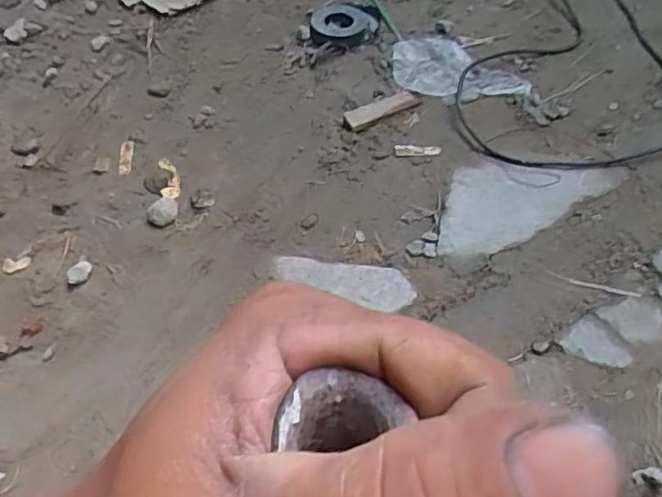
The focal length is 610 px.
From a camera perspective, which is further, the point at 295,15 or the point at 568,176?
the point at 295,15

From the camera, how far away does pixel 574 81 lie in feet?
2.868

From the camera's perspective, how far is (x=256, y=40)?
0.915 m

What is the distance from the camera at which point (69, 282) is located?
0.630 m

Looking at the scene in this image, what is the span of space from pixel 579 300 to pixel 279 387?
56.8 cm

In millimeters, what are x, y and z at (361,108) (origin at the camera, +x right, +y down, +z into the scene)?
(41, -186, 806)

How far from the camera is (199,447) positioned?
4.20 inches

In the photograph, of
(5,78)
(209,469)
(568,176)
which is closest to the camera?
(209,469)

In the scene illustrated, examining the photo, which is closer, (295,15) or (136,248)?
(136,248)

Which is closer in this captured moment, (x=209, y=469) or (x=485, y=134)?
(x=209, y=469)

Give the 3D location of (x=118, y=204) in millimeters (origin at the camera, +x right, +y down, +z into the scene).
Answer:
(-247, -51, 706)

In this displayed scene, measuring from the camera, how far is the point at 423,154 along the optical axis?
2.532 feet

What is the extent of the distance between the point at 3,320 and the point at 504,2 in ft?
2.892

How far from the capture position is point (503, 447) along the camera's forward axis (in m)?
0.085

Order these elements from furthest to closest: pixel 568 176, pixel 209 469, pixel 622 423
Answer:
1. pixel 568 176
2. pixel 622 423
3. pixel 209 469

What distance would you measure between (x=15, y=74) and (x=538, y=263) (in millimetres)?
748

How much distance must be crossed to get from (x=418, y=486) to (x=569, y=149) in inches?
30.20

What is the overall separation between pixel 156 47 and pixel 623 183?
67.1 centimetres

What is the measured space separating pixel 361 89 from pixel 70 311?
1.607 feet

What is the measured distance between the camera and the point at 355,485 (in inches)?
3.43

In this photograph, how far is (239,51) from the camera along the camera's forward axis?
2.951 feet

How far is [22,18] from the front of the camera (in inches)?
36.49

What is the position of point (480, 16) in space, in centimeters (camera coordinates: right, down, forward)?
(24.4, -37.8, 99.3)
